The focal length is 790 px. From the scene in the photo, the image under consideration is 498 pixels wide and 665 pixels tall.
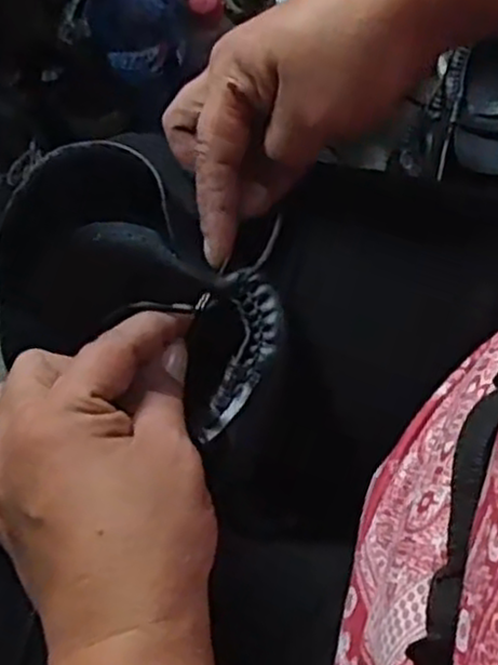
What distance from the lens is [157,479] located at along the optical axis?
0.841ft

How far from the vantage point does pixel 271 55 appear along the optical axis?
11.49 inches

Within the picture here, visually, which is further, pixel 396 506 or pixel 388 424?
pixel 388 424

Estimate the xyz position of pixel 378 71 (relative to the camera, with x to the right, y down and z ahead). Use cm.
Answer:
(4.9, -9.8, 29.1)

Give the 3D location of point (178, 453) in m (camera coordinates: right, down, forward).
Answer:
(-0.024, 0.041, 0.270)

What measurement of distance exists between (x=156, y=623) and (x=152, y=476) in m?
0.044

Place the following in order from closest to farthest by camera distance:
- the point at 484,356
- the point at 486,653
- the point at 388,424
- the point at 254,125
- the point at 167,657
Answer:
1. the point at 486,653
2. the point at 167,657
3. the point at 484,356
4. the point at 254,125
5. the point at 388,424

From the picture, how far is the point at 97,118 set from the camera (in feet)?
2.514

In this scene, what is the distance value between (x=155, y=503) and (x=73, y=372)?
5.5cm

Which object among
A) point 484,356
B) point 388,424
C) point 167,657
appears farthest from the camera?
point 388,424

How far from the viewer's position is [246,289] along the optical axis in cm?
31.9

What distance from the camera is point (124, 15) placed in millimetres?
658

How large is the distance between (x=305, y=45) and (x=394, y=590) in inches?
7.51

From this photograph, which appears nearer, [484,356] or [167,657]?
[167,657]

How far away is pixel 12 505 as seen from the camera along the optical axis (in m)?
0.264

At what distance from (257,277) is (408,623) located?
142mm

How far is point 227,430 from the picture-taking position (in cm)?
31.1

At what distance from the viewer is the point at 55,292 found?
34.2cm

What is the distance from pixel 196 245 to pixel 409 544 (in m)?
0.144

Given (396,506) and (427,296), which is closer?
(396,506)

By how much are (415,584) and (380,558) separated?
30 millimetres

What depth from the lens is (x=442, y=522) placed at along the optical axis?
0.246 m

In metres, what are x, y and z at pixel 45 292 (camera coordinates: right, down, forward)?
(-0.088, -0.017, 0.342)
